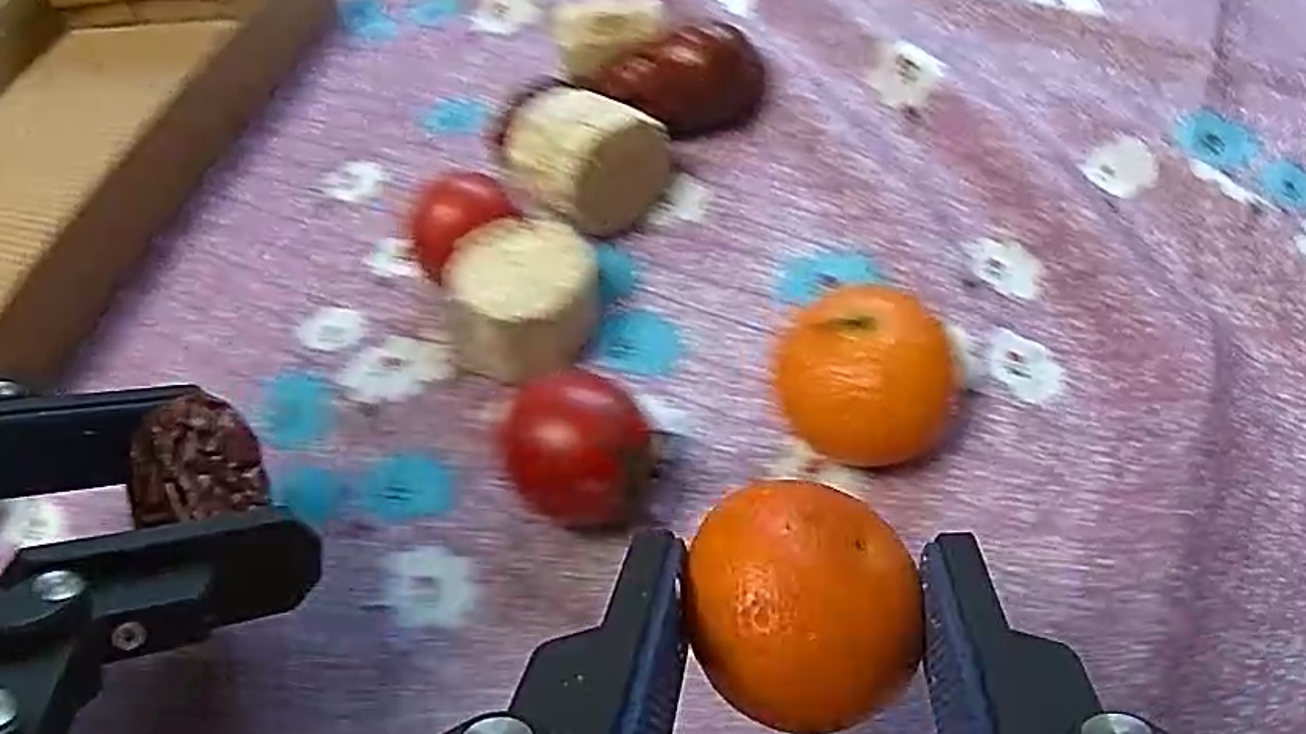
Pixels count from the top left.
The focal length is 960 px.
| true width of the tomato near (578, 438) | 3.0 centimeters |
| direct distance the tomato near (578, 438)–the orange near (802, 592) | 7.4 centimeters |
